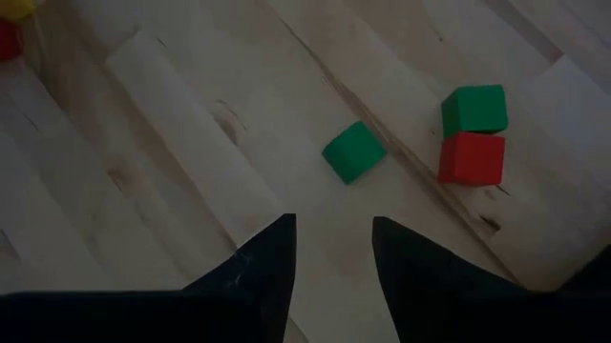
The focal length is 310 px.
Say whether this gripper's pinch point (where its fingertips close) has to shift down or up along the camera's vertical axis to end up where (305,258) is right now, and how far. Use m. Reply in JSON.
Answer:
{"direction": "down", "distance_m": 0.044}

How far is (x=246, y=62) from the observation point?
9.71 inches

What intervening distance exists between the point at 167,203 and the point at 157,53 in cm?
12.3

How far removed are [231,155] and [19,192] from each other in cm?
17.6

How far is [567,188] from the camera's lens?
0.218m

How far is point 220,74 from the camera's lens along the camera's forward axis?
247mm

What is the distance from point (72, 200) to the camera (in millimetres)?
244

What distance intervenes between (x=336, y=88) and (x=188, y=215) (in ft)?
0.489

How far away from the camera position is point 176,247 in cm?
23.4

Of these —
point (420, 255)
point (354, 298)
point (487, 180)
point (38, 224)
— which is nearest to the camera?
point (420, 255)

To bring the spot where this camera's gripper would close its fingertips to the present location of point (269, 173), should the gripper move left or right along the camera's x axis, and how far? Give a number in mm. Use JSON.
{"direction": "left", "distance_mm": 39}

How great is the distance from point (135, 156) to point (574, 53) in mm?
342

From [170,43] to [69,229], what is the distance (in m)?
0.168

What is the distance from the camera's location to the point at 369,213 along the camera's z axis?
226 millimetres

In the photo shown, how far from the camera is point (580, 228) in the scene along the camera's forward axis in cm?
21.5

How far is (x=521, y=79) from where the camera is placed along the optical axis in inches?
9.03

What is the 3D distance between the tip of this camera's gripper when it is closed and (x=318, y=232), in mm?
121

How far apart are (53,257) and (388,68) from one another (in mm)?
297

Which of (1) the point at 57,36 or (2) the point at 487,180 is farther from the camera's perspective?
(1) the point at 57,36

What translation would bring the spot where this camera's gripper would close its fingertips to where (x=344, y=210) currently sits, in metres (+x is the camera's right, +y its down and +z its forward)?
(0.016, 0.009, 0.119)

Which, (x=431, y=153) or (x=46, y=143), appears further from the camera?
(x=46, y=143)

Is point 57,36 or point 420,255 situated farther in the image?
point 57,36

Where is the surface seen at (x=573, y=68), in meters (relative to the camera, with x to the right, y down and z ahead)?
(0.195, -0.077, 0.227)

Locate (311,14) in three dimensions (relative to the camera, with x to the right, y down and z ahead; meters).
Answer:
(0.003, -0.126, 0.247)

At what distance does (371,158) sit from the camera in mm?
213

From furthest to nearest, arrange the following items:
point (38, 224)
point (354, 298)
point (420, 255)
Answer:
point (38, 224) > point (354, 298) > point (420, 255)

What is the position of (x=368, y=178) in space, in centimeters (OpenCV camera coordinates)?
(4.4, 0.4, 22.9)
